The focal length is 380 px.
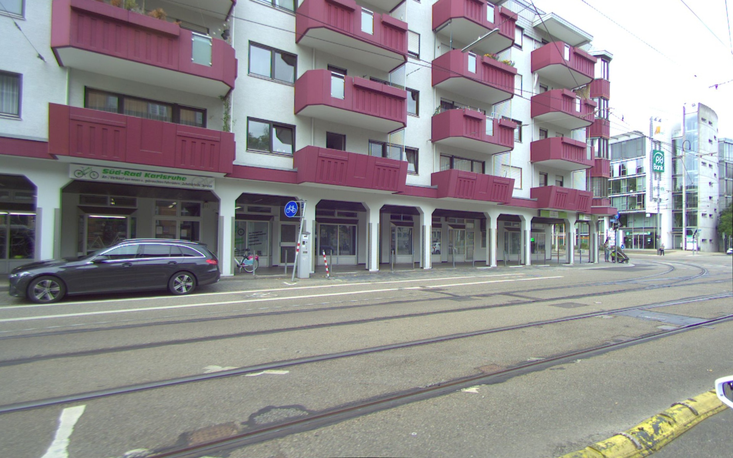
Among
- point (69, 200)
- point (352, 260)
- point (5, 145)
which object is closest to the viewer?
point (5, 145)

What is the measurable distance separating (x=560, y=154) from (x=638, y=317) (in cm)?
1753

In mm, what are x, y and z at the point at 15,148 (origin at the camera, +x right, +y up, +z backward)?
(-9629, 2175, -10220)

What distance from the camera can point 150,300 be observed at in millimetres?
8744

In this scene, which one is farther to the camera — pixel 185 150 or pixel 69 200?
pixel 69 200

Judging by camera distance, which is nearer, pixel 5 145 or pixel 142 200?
pixel 5 145

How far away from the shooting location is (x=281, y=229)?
1892cm

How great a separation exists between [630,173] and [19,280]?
84674mm

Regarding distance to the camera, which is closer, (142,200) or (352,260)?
(142,200)

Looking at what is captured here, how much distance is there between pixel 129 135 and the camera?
35.6 feet

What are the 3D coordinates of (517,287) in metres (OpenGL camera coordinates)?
(4.58, -1.65, -11.65)

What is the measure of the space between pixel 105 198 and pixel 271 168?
22.7 feet

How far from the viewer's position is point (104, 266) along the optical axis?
30.7 feet

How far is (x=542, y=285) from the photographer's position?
12.1 meters

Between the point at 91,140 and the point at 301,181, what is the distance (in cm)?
674

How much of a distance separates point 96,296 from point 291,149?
8.18m

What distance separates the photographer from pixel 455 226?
989 inches

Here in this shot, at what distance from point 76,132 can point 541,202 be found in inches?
871

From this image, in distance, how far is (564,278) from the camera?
564 inches

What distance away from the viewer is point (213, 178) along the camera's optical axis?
13.4 meters

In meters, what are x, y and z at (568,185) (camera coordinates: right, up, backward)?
(13.82, 3.09, -26.06)

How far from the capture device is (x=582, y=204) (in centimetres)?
2461

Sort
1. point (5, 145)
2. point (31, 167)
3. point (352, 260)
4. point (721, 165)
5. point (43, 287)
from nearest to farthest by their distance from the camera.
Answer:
point (43, 287) → point (5, 145) → point (31, 167) → point (352, 260) → point (721, 165)
